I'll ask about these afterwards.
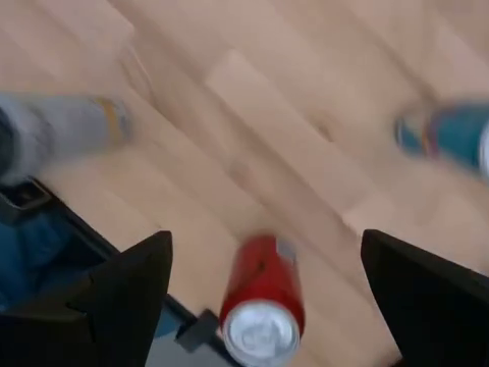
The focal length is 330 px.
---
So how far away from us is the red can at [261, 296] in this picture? 9.1 inches
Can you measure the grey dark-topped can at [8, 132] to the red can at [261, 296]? 7.4 inches
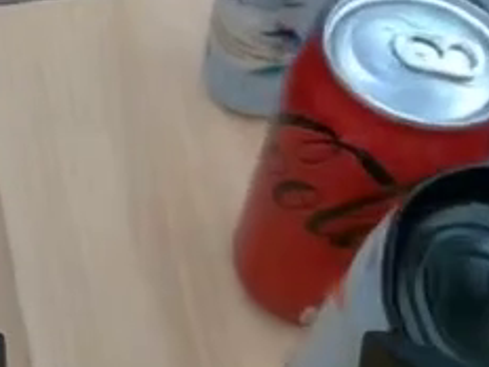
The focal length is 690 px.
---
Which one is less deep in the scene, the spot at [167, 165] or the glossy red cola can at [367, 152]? The glossy red cola can at [367, 152]
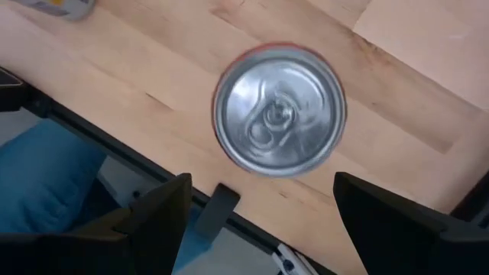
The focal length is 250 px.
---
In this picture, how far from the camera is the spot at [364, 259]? 3.4 inches
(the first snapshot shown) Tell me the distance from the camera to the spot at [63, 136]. 8.8 inches
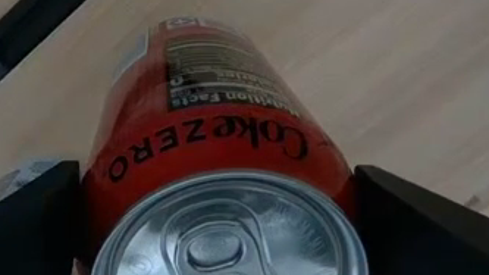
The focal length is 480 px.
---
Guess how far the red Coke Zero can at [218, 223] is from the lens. 3.3 inches
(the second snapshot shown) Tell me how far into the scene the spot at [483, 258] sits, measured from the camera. 5.0 inches
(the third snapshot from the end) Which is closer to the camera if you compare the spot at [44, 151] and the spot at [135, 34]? The spot at [44, 151]
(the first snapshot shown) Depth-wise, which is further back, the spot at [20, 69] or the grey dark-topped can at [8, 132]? The spot at [20, 69]
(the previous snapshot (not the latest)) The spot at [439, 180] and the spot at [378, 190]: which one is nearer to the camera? The spot at [378, 190]
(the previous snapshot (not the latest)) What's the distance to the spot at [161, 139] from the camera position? 9.6 inches
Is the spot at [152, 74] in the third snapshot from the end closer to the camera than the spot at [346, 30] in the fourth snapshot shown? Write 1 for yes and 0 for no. 0
